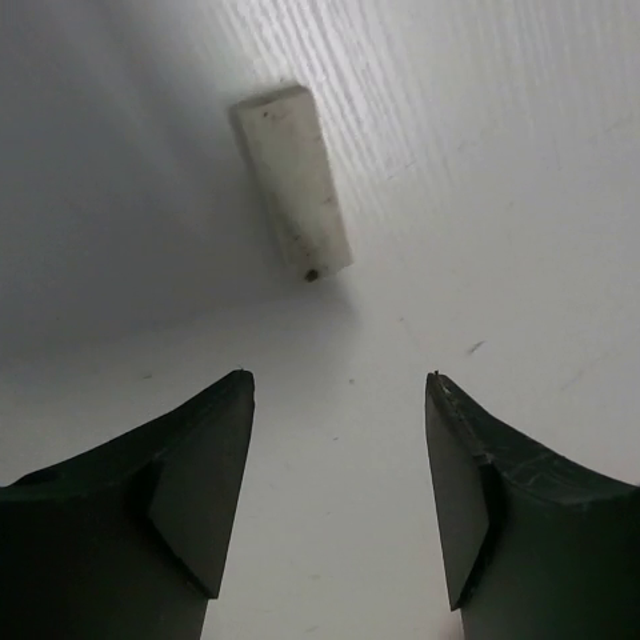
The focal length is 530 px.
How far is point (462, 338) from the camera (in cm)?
21.3
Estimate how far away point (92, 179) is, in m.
0.142
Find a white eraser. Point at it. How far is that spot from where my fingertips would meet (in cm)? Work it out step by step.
Where the fingertips would meet: at (336, 384), depth ≈ 14.9 cm
White eraser: at (280, 126), depth ≈ 14.0 cm
Ahead = object depth - fingertip depth = 14.0 - 14.9 = -0.9 cm
Right of the fingertips ≈ -1.5 cm
Down from the fingertips ≈ -7.0 cm
Total distance = √(ahead² + right² + down²) = √((-0.9)² + (-1.5)² + (-7.0)²) = 7.2 cm
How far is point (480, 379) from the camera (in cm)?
22.9
